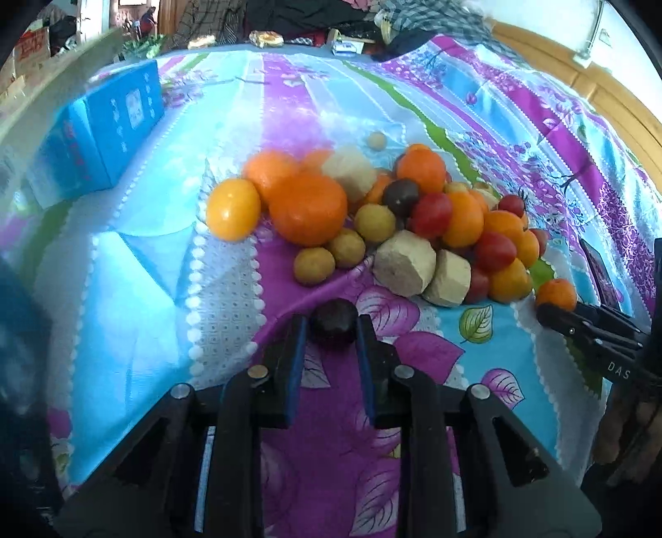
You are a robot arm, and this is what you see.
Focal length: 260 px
the spot at (195, 198) depth value:
16 cm
camera-to-spot at (506, 230) distance:
15 cm
real distance the spot at (279, 390) to the spot at (195, 198):
14 cm
camera distance the spot at (392, 127) minus the spot at (459, 346):
18 cm
camera depth of the spot at (346, 269):
15 cm
the spot at (392, 127) → the spot at (346, 269) length:
26 cm
